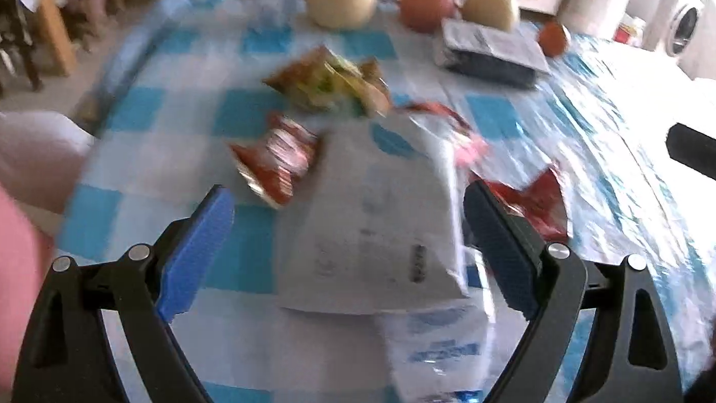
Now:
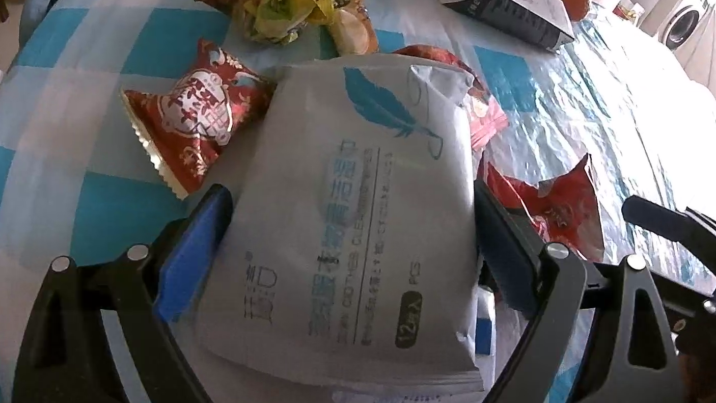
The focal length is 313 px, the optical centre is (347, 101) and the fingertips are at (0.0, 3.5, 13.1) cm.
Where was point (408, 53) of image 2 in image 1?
[412, 108]
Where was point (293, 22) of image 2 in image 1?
[333, 95]
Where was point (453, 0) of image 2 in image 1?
[446, 62]
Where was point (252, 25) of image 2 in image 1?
[307, 99]
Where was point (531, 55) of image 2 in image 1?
[515, 95]
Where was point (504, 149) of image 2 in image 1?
[491, 166]
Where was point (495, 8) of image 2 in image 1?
[479, 64]
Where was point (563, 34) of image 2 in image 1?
[540, 73]
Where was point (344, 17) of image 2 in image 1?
[368, 88]
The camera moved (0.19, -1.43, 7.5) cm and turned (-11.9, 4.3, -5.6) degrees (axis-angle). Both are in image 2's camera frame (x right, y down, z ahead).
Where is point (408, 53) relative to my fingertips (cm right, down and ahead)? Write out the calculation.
In image 1: (412, 108)
Lens distortion: small
With the camera's turn undone = (412, 108) rotated by (11.9, -4.3, 5.6) degrees = (391, 48)
Disparity in x = 391 - 408 = -17 px
Pixels from centre = 391 - 347 = 44 px
Depth = (focal length · move right - pixels from centre · move ahead) / disparity = (313 · 0.19 - 44 · 7.5) / (-17) = (59.47 - 330) / (-17) = -270.53 / (-17) = 15.9 cm
Right of the camera = (x - centre x) · depth / focal length = (408 - 347) · 15.9 / 313 = 3.1 cm
Down from the camera = (y - centre y) · depth / focal length = (53 - 101) · 15.9 / 313 = -2.4 cm
Offset = (right, down, depth) - fingertips = (3.1, -2.4, 15.9) - (0.0, 3.5, 13.1) = (3.1, -5.9, 2.8) cm
Would the fingertips close on that exact spot? no
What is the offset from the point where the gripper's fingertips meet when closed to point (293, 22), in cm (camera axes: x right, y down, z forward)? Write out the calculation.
In image 1: (333, 95)
Lens distortion: too large to triangulate
Estimated depth ≈ 14.0 cm
Right of the camera ≈ -2.5 cm
Down from the camera ≈ -3.7 cm
Offset = (right, down, depth) - fingertips = (-2.5, -3.7, 14.0) - (0.0, 3.5, 13.1) = (-2.5, -7.2, 0.9) cm
Would the fingertips close on that exact spot? no
